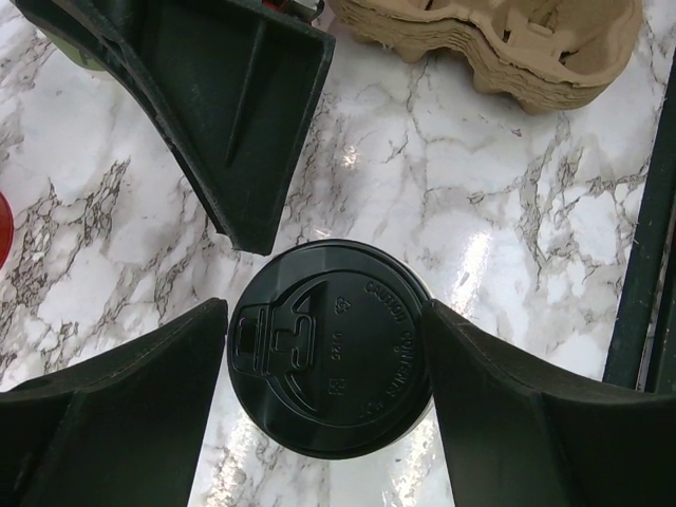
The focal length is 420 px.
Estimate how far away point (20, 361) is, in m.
0.270
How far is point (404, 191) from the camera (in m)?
0.312
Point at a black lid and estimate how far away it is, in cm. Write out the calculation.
Position in the image: (327, 358)
Edge pixels: (327, 241), (329, 457)
Apparent size = sqrt((329 - 327)**2 + (457 - 241)**2) = 216 px
Real size ~ 8.4 cm
Distance from the camera = focal length * real size / apparent size = 420 * 8.4 / 216 = 16.3 cm
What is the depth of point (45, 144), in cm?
30.7
